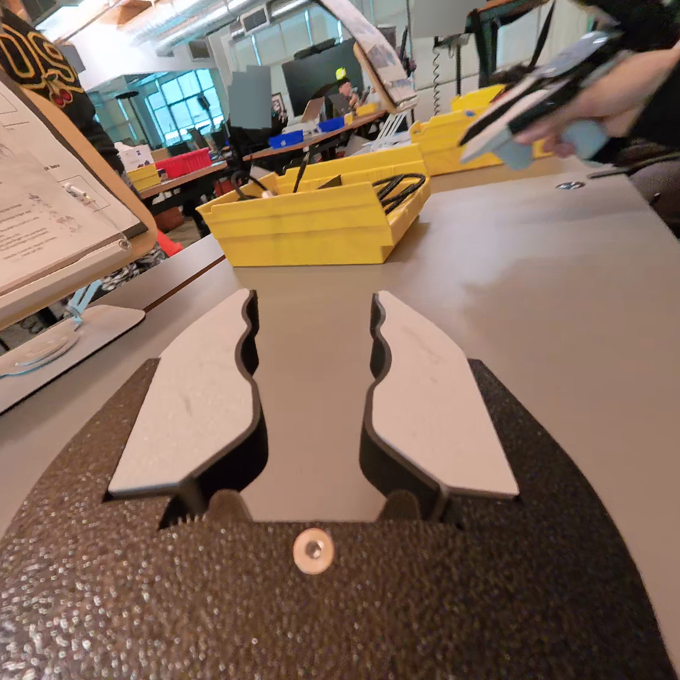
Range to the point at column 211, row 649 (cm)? around 4.1 cm
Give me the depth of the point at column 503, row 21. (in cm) around 247.5 cm
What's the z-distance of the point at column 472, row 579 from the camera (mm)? around 50 mm
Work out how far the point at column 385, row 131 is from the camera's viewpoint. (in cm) around 116.0 cm
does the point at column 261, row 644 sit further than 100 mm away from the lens no
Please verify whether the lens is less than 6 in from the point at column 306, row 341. no
